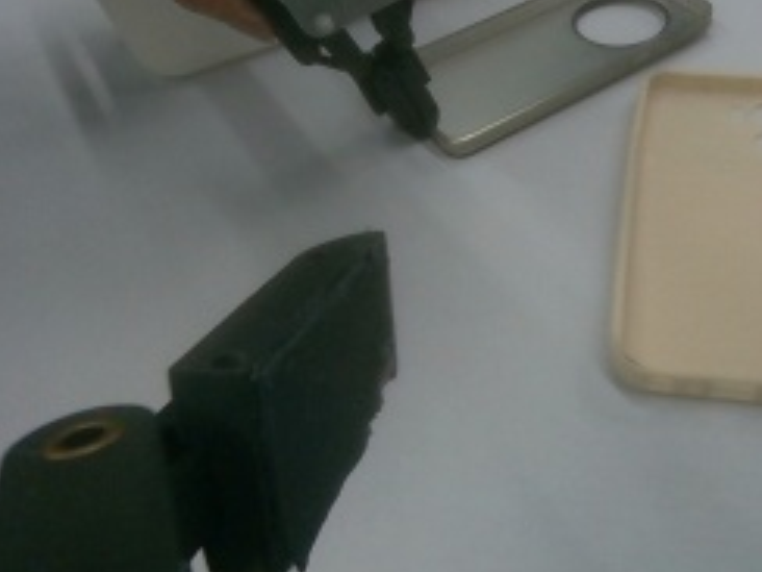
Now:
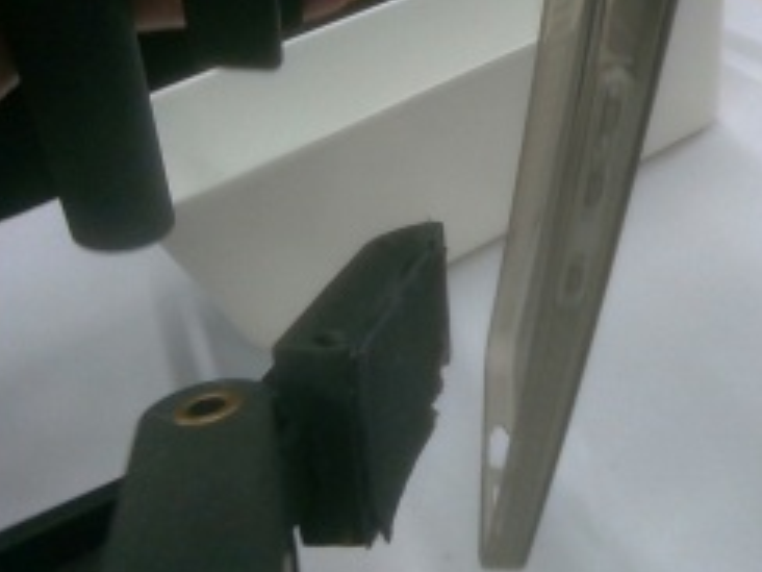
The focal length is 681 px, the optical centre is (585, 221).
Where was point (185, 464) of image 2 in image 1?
on the gripper
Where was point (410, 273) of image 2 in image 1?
on the gripper
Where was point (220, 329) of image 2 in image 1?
[112, 66]
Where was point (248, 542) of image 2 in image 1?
on the gripper
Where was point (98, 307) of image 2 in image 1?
out of view
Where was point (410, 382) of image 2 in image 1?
on the gripper
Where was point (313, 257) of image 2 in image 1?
out of view
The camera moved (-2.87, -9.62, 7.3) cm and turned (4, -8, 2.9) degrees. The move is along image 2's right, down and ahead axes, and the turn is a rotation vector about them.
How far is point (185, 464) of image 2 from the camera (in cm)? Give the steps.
Match in image 1: it moves with the camera, so can't triangulate
Estimated depth ≈ 5.6 cm
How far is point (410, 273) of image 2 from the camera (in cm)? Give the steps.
Match in image 1: it moves with the camera, so can't triangulate
Estimated depth ≈ 8.5 cm
